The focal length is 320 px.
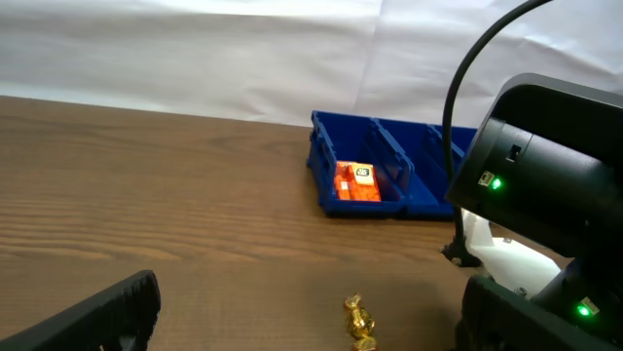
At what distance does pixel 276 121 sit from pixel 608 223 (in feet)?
1.74

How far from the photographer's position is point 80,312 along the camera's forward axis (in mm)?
71

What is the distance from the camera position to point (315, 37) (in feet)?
1.74

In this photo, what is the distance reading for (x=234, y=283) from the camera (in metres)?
0.29

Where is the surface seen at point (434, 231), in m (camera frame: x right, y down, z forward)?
(0.168, 0.071, 0.407)

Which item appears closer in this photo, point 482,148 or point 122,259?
point 482,148

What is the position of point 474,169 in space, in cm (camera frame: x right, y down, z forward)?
(7.4, -0.3, 13.7)

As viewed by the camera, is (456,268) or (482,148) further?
(456,268)

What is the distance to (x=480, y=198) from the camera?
139 mm

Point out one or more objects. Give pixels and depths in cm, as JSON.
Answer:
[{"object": "gold-wrapped candy", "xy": [360, 322], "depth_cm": 26.9}, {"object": "white sheet", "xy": [195, 49], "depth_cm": 51.8}]

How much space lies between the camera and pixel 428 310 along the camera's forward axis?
0.990ft

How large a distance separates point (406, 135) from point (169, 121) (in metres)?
0.40

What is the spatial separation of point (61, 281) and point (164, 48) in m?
0.39

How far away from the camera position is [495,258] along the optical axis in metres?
0.22

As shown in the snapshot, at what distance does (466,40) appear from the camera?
0.57 m

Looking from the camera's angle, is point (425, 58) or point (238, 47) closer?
point (238, 47)

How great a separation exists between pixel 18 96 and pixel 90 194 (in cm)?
32.8

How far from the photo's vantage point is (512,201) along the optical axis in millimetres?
132
